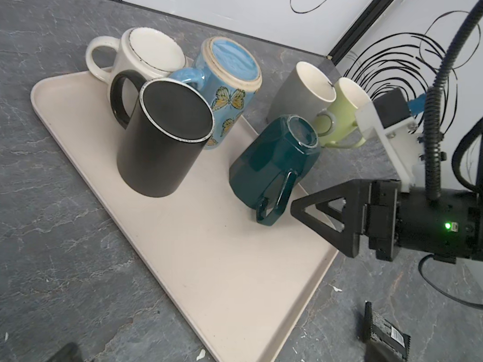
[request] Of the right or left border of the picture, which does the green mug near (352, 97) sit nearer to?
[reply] right
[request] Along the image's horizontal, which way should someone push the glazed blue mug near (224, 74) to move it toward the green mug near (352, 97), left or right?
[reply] right
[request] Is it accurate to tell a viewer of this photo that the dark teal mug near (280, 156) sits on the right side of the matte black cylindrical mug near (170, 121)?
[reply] yes
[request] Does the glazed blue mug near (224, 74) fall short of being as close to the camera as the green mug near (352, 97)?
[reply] no
